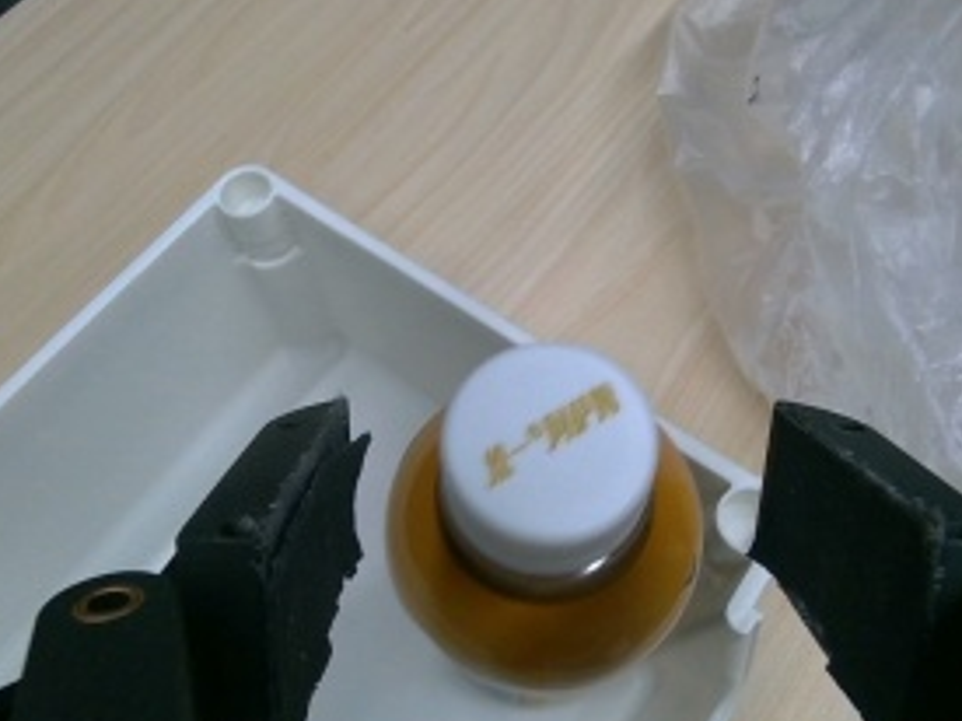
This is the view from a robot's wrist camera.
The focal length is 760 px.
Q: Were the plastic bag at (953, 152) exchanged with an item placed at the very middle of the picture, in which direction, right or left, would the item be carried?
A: Right
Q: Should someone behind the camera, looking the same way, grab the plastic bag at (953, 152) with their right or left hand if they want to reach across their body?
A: Left
